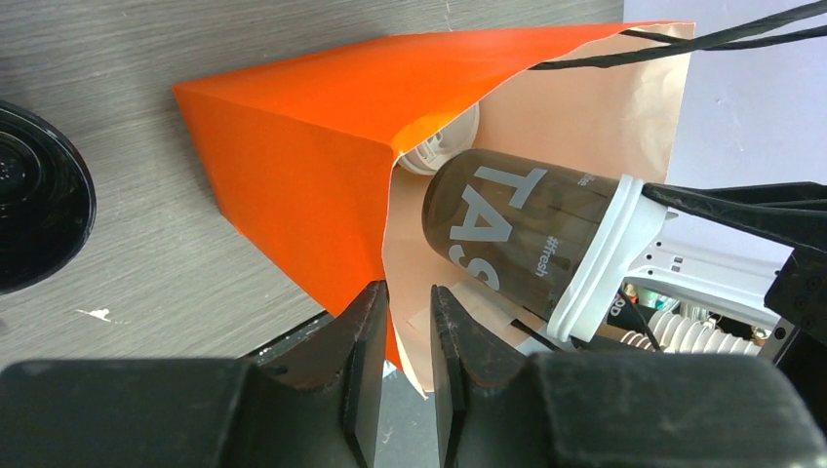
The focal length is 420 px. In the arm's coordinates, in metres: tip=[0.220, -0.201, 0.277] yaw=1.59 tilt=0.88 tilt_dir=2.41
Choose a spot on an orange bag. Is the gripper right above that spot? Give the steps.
Orange bag: pixel (305, 124)
Spot straight below the gripper: (329, 249)
Gap right in the picture ≈ -0.011 m
Gap up in the picture ≈ 0.055 m
Picture right, in the arm's axes = (cos(yaw), sin(yaw)) = (cos(1.59), sin(1.59)) = (-0.019, 1.000)
Picture up, in the arm's axes = (-sin(yaw), cos(yaw)) = (-1.000, -0.019)
Move = gap right × picture right + gap up × picture up = -0.011 × (-0.019, 1.000) + 0.055 × (-1.000, -0.019) = (-0.055, -0.012) m
New position = tip + move = (0.220, -0.201) + (-0.055, -0.012) = (0.165, -0.213) m
Distance to move = √((-0.055)² + (-0.012)²) = 0.056 m
Lined up (within 0.02 m)? 0.056 ≥ 0.02, so no
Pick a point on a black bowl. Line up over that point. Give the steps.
Black bowl: pixel (47, 190)
Spot straight below the gripper: (329, 249)
Gap right in the picture ≈ -0.099 m
Gap up in the picture ≈ 0.015 m
Picture right, in the arm's axes = (cos(yaw), sin(yaw)) = (cos(1.59), sin(1.59)) = (-0.019, 1.000)
Picture up, in the arm's axes = (-sin(yaw), cos(yaw)) = (-1.000, -0.019)
Move = gap right × picture right + gap up × picture up = -0.099 × (-0.019, 1.000) + 0.015 × (-1.000, -0.019) = (-0.013, -0.099) m
New position = tip + move = (0.220, -0.201) + (-0.013, -0.099) = (0.207, -0.300) m
Distance to move = √((-0.013)² + (-0.099)²) = 0.100 m
Already lined up (within 0.02 m)? 0.100 ≥ 0.02, so no
